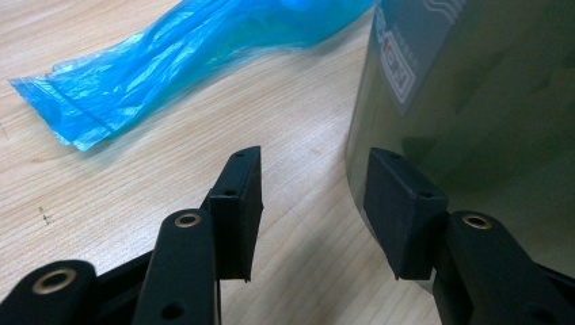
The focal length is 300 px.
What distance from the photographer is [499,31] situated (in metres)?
0.069

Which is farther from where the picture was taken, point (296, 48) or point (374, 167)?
point (296, 48)

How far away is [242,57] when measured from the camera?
212mm

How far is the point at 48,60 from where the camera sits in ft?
0.660

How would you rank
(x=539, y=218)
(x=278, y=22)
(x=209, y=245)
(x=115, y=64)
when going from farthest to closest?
(x=278, y=22)
(x=115, y=64)
(x=539, y=218)
(x=209, y=245)

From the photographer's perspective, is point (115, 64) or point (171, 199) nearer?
point (171, 199)

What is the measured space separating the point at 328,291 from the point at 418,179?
0.262ft

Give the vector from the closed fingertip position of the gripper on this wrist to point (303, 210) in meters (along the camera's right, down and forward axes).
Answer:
(-0.001, 0.018, 0.041)

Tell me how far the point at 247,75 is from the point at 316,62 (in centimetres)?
5.1

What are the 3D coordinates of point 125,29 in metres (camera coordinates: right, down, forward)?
(-0.123, -0.102, 0.222)

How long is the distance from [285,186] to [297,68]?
0.094 metres

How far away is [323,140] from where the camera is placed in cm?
17.8

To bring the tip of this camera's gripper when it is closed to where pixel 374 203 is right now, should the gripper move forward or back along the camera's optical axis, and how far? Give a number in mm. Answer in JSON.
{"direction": "back", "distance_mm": 19}

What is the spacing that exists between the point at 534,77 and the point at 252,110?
0.144 m

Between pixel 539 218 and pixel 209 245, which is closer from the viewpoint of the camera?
pixel 209 245

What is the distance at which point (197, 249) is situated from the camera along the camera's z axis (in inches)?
2.43

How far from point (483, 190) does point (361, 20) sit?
20.5cm

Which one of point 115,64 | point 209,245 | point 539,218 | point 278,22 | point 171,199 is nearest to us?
point 209,245

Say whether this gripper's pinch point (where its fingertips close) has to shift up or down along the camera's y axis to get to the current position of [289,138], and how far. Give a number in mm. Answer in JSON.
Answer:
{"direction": "up", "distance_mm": 22}

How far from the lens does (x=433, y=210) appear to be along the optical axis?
2.80 inches

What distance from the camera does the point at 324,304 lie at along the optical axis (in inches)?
5.19

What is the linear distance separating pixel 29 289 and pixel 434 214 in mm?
84

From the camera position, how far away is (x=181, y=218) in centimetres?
7.2

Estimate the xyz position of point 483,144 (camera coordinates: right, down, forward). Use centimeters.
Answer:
(5.8, -0.5, 8.6)

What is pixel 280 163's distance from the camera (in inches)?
6.63

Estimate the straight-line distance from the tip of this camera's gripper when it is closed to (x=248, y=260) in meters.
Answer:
0.042

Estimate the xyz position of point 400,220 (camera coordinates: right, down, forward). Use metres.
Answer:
(0.030, 0.015, 0.078)
